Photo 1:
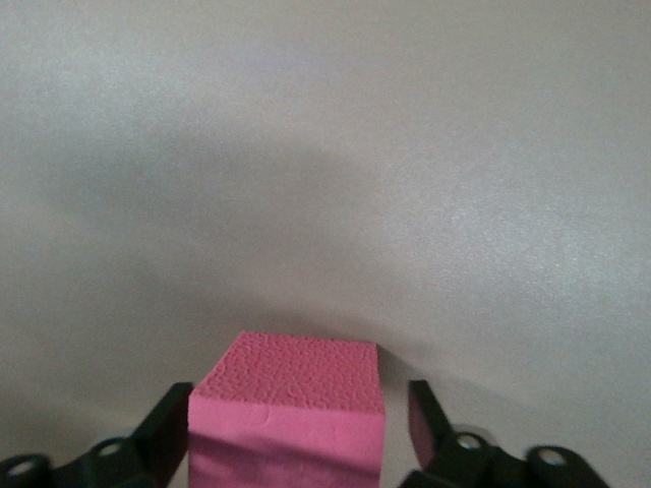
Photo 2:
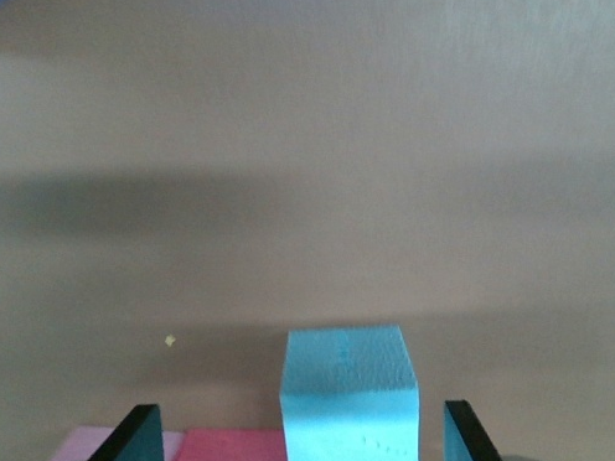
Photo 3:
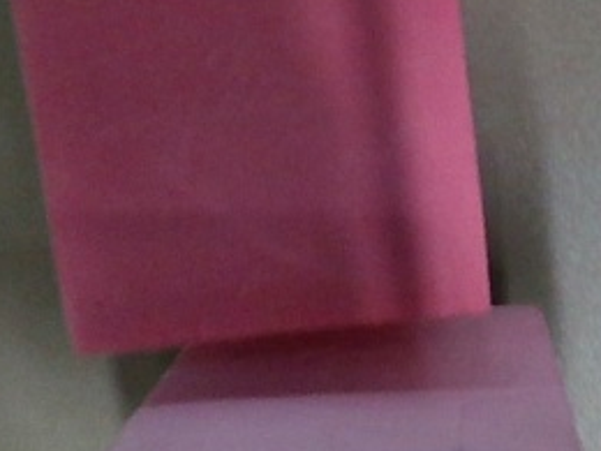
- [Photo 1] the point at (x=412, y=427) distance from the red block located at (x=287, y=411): 6 centimeters
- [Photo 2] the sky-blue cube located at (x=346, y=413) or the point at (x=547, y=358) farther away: The point at (x=547, y=358)
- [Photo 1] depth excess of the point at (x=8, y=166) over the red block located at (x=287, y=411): 6 centimeters
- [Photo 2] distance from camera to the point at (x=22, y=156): 23 centimeters
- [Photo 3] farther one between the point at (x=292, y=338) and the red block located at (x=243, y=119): The point at (x=292, y=338)
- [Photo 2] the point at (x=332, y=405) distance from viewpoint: 19 centimeters
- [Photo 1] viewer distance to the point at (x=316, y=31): 16 centimeters
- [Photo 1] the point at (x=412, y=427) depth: 14 centimeters
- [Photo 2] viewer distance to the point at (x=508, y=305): 24 centimeters
